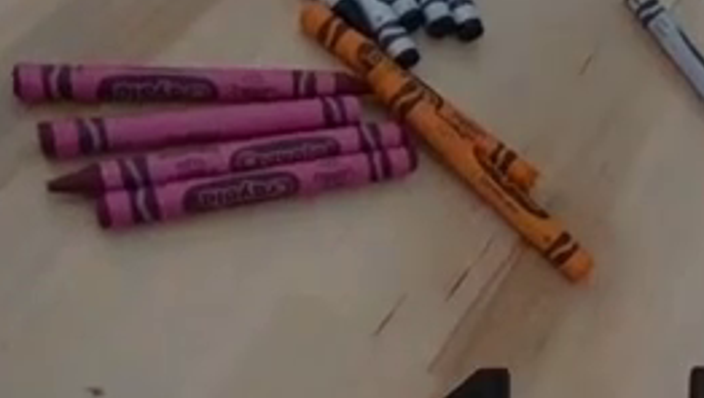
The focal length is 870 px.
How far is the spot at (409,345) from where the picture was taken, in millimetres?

227 mm

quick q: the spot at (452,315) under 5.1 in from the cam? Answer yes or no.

no

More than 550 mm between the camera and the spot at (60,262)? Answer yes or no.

no

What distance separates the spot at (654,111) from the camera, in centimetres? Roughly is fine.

28 cm

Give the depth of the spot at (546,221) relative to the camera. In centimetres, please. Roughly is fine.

24 cm

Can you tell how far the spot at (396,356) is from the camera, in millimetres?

225 mm

